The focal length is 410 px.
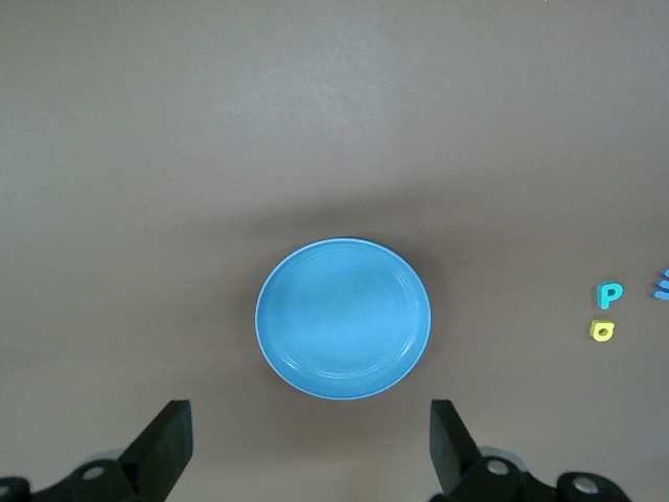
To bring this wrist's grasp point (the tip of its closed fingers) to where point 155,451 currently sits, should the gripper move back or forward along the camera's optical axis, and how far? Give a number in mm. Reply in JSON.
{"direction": "back", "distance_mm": 45}

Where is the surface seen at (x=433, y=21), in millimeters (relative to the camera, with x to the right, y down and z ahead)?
(95, -233, 400)

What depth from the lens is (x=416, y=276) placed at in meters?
0.443

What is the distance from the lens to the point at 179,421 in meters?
0.138

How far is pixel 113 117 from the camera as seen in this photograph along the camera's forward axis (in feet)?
1.368

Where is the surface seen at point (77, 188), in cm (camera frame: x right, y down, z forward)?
(-28.1, -7.2, 43.5)

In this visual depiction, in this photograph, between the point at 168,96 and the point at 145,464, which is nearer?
the point at 145,464

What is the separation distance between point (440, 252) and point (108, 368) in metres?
0.422

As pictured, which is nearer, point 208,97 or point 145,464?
point 145,464

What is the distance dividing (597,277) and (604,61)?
236 mm

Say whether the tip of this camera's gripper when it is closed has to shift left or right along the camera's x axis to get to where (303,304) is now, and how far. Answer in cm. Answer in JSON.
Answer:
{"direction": "left", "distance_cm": 2.9}

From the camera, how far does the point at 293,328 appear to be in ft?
1.559

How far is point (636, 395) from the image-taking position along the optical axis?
0.517 meters

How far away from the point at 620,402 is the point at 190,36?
66.4cm

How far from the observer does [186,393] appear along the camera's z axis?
1.645 ft

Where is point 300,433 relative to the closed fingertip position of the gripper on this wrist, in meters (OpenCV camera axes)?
(-0.038, 0.167, 0.355)

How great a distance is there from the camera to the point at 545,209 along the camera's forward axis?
1.483ft

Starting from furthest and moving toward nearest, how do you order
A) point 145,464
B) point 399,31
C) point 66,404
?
point 66,404, point 399,31, point 145,464

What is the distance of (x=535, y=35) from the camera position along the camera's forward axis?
0.405 meters

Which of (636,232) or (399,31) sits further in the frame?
(636,232)

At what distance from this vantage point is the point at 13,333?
476 mm

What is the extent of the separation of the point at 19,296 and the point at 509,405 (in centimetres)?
60.8

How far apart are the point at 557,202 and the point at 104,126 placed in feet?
1.628

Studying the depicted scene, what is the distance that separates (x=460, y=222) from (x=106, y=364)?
1.488 feet

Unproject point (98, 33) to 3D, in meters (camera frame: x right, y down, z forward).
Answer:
(-0.236, -0.219, 0.397)

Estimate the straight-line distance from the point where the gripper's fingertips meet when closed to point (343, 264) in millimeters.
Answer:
298

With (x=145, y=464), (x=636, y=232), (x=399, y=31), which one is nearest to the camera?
(x=145, y=464)
